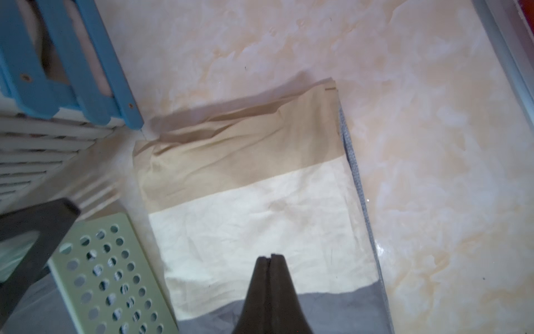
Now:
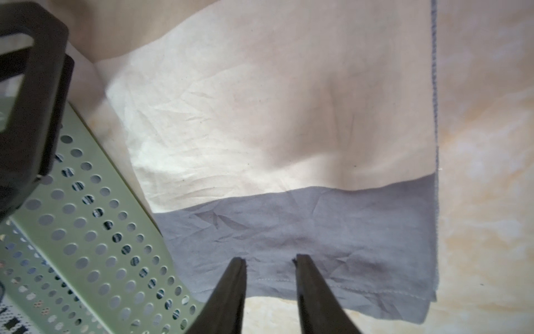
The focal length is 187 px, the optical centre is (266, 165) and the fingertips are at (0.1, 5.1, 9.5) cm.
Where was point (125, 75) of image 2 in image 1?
[184, 215]
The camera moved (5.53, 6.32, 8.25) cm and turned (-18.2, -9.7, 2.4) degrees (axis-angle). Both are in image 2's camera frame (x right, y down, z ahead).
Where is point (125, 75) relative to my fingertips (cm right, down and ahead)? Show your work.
In image 1: (184, 215)
Lens distortion: small
With the camera's turn undone = (184, 215) rotated by (18.2, 9.7, -2.4) degrees = (222, 156)
Parallax in x = 222 − 125 = 97 px
Pixels from centre = 222 − 266 = -44 px
Depth = (focal length × move right − pixels from centre × move ahead) / parallax = (187 × 5.53 − (-44) × 8.25) / 97 = (1034.11 − (-363)) / 97 = 1397.11 / 97 = 14.4 cm
Right of the camera ≈ -10.9 cm
Down from the camera ≈ -6.4 cm
Offset = (right, down, depth) − fingertips = (-10.9, -6.4, 14.4) − (0.1, 5.1, 9.5) = (-11.0, -11.5, 4.9) cm
Would the fingertips close on that exact spot? no
